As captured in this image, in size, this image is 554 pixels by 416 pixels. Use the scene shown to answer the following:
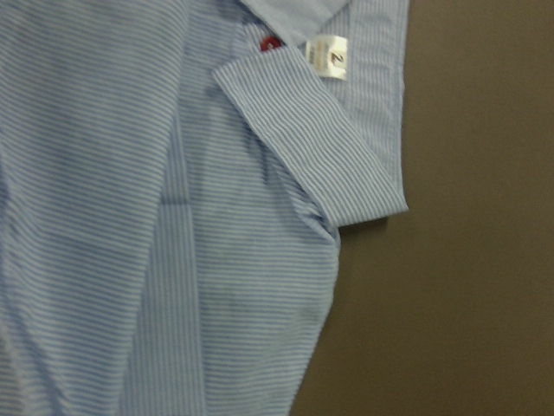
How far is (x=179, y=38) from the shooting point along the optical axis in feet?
0.684

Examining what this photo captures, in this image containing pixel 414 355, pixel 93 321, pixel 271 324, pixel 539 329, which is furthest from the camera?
pixel 539 329

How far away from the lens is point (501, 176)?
0.831 ft

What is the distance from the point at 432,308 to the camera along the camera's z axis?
0.755 feet

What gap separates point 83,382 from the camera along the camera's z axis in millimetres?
172

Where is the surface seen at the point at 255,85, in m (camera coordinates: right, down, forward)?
(-0.012, -0.067, 0.221)

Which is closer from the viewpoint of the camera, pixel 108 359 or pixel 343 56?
pixel 108 359

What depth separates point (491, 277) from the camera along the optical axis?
241mm

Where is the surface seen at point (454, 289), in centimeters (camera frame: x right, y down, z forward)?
(10.3, 4.9, 23.5)

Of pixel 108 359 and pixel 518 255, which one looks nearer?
pixel 108 359

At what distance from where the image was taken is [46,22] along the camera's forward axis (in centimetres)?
18.8

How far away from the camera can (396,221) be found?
231 mm

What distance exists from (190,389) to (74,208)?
0.327 feet

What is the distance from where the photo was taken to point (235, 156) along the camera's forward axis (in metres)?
0.215

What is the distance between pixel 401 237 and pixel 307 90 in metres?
0.100

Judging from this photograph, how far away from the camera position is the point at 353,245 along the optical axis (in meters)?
0.223

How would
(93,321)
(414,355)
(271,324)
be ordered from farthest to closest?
(414,355) > (271,324) > (93,321)

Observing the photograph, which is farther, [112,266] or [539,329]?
[539,329]

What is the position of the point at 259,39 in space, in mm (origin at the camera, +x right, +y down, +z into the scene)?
(-11, -94, 225)

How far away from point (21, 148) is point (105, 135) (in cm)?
3.6

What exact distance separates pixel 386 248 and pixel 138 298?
13.5cm

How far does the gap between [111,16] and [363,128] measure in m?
0.145

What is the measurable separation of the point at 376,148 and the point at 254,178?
0.074 metres
